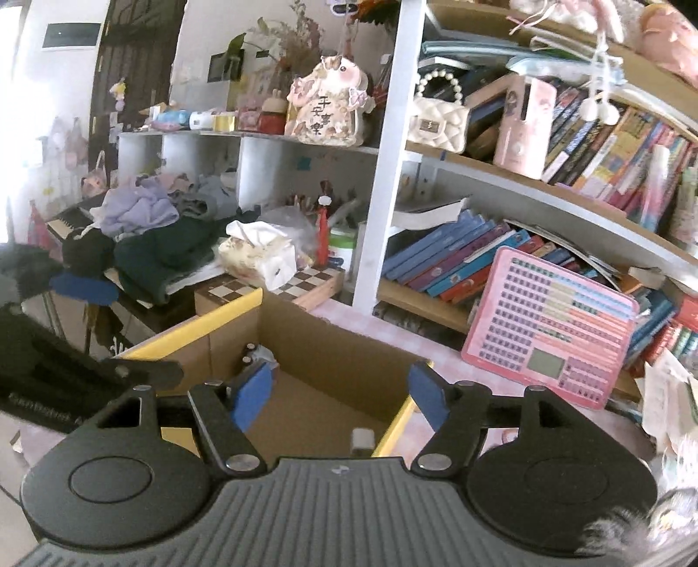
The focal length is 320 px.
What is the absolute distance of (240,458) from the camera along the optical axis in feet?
0.187

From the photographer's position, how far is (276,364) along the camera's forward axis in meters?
0.436

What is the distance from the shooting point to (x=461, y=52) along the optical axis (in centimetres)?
41.1

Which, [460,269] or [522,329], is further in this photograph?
[460,269]

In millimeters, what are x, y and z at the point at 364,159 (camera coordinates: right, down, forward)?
(72, -369, 861)

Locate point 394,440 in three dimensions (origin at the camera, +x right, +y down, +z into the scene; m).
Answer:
(0.050, 0.133, 0.266)

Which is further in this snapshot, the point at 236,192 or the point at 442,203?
the point at 236,192

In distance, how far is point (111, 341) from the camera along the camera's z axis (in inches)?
25.89

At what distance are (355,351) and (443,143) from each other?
0.375 metres

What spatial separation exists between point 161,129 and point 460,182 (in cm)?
93.0

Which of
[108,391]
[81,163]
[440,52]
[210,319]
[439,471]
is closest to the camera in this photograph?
[439,471]

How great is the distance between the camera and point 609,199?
16.54 inches

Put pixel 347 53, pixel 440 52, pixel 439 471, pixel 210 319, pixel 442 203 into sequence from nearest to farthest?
1. pixel 439 471
2. pixel 210 319
3. pixel 440 52
4. pixel 442 203
5. pixel 347 53

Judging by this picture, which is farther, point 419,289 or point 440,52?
point 419,289

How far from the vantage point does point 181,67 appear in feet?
3.497

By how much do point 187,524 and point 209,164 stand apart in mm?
1279

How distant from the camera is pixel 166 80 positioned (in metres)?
1.133

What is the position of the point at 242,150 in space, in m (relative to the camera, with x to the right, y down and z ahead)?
(-0.247, -0.361, 0.759)

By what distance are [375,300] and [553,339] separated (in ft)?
1.176

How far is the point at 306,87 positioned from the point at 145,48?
150.1 cm

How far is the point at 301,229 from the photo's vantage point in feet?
2.303

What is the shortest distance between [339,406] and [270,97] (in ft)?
2.242

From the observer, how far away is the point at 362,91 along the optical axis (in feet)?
1.684
